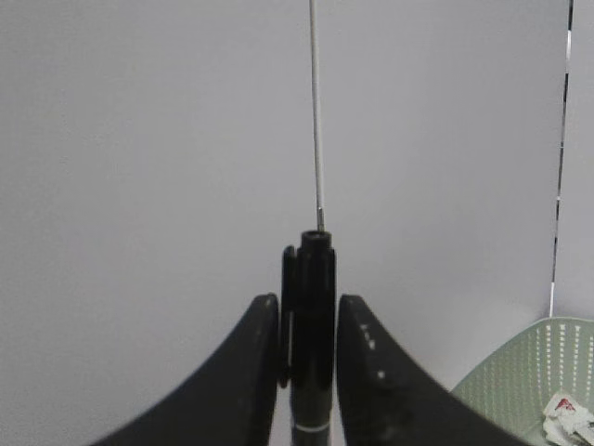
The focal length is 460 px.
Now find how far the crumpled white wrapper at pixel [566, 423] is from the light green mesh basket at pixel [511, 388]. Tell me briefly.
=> Around 5.3 centimetres.
